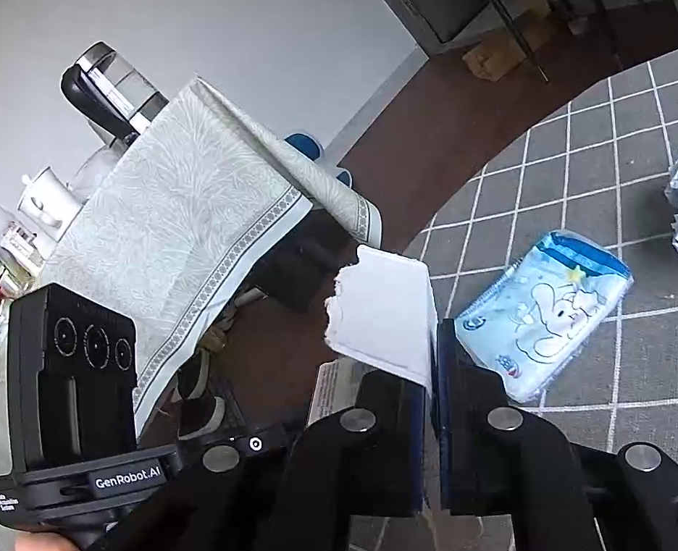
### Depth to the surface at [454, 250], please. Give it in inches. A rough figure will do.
11 inches.

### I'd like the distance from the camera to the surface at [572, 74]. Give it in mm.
Approximately 1172 millimetres.

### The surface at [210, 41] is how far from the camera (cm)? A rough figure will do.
173 centimetres.

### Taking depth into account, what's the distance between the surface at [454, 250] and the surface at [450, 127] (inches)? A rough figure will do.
It's about 56 inches.

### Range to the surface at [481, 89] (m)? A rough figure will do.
1.55 metres or so.

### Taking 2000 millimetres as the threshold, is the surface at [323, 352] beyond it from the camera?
no

